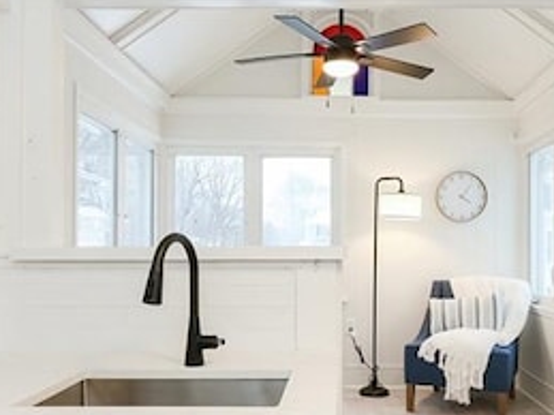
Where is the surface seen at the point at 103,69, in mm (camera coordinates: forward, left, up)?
(4469, 1065, 844)

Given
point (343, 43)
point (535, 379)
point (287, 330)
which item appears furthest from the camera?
point (535, 379)

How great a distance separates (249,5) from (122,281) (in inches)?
42.2

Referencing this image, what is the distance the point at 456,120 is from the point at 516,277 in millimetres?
1389

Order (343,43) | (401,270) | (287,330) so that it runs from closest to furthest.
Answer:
(287,330)
(343,43)
(401,270)

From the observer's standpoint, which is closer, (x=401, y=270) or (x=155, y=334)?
(x=155, y=334)

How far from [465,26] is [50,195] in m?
3.74

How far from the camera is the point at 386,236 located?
19.0 ft

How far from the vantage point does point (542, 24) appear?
4.21 m

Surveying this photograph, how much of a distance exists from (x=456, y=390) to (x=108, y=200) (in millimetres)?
2616

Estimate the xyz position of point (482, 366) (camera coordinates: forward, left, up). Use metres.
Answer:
(4.39, -1.35, -1.04)

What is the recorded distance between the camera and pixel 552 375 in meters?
4.54

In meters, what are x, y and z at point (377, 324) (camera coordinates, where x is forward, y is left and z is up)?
(5.72, -0.85, -0.98)

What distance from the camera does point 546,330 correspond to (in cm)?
473

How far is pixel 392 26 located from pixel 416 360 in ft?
9.71

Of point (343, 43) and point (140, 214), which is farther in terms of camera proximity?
point (140, 214)

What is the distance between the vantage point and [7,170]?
93.1 inches

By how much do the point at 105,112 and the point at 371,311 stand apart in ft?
8.77

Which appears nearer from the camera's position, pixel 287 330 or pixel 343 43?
pixel 287 330

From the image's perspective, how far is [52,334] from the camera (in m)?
2.30

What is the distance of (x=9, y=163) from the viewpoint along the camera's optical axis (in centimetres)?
237

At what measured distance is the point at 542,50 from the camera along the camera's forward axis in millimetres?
4576

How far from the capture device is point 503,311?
5.03 meters
